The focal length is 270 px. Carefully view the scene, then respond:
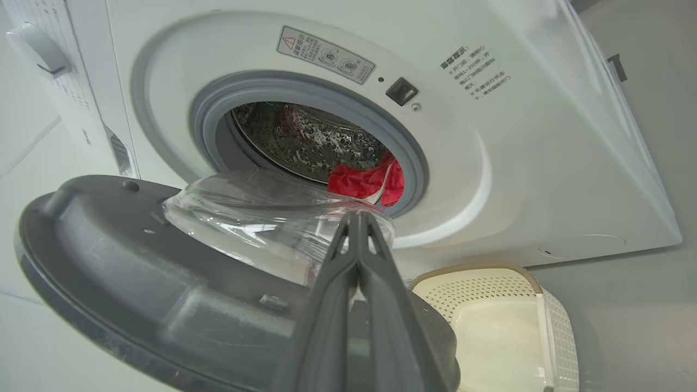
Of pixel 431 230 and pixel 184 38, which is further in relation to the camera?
pixel 431 230

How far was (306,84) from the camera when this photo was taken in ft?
0.704

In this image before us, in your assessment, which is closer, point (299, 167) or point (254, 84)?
point (254, 84)

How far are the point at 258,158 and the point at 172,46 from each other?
0.727 feet

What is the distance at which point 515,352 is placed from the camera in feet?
1.451

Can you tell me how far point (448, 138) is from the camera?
0.212 m

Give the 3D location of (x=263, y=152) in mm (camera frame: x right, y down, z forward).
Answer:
(-138, -68, 445)

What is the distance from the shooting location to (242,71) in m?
0.223

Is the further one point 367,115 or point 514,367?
point 514,367

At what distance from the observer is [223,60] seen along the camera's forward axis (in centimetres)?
21.9

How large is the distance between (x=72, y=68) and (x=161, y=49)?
164 mm

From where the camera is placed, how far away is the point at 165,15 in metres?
0.195

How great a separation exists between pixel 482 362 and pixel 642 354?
0.762ft

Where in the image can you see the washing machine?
(517, 136)

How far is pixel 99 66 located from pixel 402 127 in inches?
12.75

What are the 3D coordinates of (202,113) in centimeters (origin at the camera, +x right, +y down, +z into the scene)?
(-15.6, -8.7, 28.9)

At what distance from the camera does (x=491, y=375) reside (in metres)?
0.462

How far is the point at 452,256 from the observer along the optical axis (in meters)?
0.390
